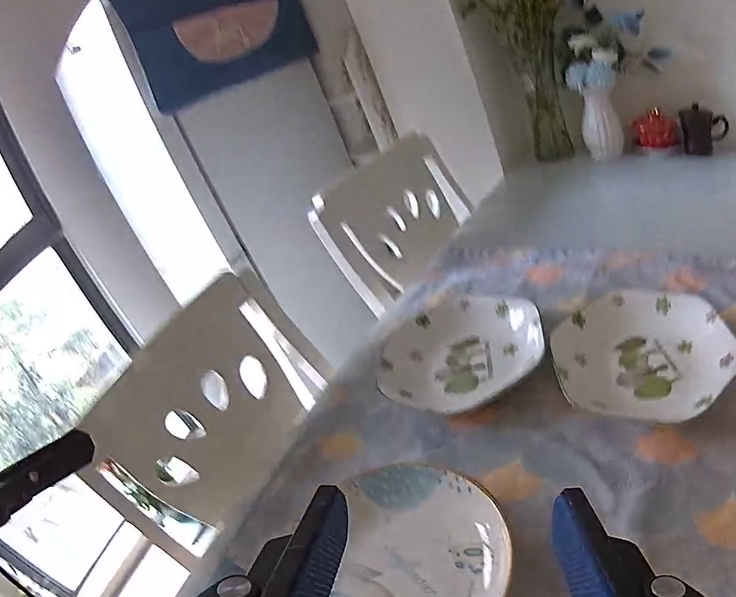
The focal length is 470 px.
- How far does point x=616, y=174 lie from the point of view of this shot?
- That's 820 mm.
- Tell me the distance from the viewpoint to point x=136, y=176.
- Roughly 1171 mm.
- What is the true 3D distance from point x=92, y=308 to point x=168, y=250?
- Roughly 525 mm in a straight line.
